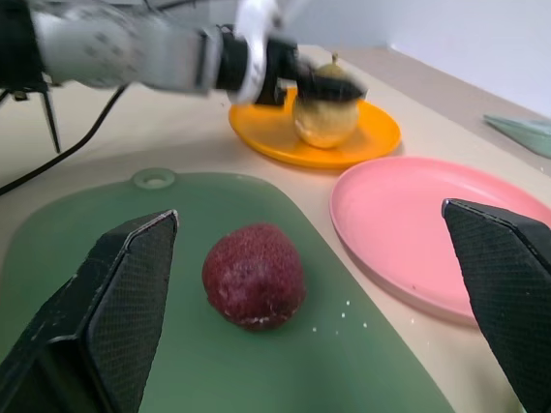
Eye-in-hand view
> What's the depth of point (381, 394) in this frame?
Around 19.9 cm.
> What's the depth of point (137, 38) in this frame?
Around 26.7 cm.
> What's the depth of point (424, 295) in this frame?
Around 25.4 cm.
